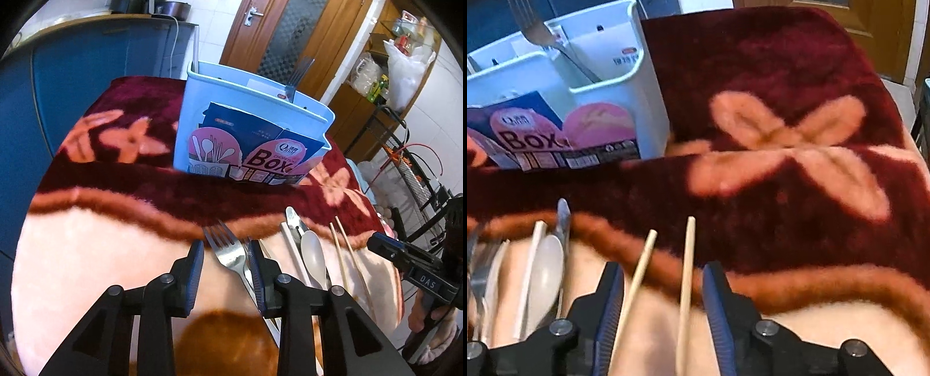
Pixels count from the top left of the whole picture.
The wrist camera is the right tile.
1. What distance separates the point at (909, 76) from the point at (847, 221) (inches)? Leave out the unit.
57
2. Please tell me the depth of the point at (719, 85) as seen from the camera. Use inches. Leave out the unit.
11
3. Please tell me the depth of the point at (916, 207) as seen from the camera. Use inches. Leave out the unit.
7
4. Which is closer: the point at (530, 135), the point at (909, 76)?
point at (530, 135)
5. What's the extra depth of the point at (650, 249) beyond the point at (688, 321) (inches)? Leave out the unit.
1
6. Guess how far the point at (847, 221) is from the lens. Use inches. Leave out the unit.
7
